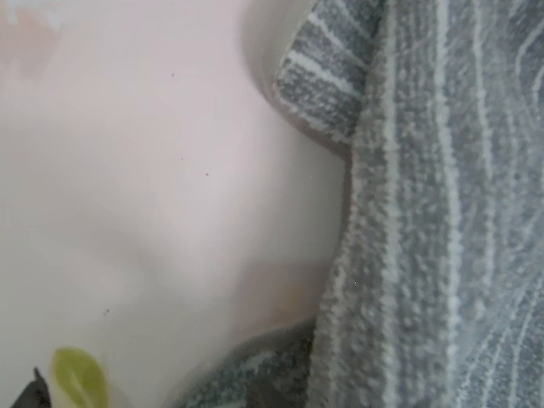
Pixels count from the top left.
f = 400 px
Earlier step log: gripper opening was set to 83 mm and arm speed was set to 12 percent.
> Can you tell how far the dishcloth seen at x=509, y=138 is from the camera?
12.6cm
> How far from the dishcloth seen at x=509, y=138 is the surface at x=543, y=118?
4.2cm
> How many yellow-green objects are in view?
Just one
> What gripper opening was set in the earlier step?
The gripper opening was set to 83 mm.
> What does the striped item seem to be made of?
Soft woven fabric
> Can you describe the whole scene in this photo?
A grey cloth with white stripes lies in folds over the right side of a pale, glossy surface. A small yellow-green object and a dark tip show at the bottom left, and a few tiny dark specks dot the surface.
